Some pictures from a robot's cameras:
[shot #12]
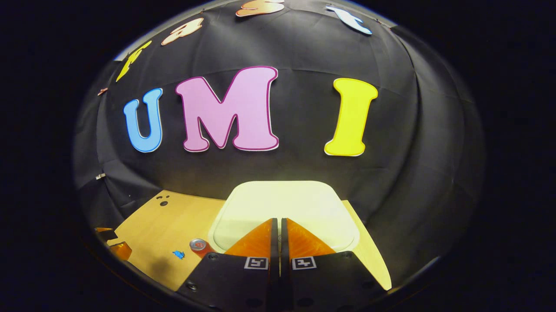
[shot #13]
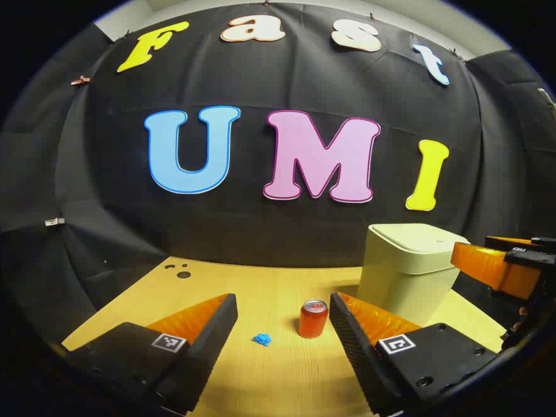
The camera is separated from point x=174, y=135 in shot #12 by 16.4in.
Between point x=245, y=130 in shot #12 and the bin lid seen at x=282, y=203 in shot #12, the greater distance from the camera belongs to point x=245, y=130 in shot #12.
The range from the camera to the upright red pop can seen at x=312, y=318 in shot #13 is 14.3in.
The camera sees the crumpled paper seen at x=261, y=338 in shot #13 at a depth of 14.2in.
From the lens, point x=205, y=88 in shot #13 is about 20.6in away.
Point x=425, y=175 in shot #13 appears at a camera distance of 23.5in.
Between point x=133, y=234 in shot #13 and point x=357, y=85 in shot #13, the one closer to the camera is point x=357, y=85 in shot #13.
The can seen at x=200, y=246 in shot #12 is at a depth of 10.1in.
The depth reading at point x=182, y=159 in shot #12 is 18.8in.
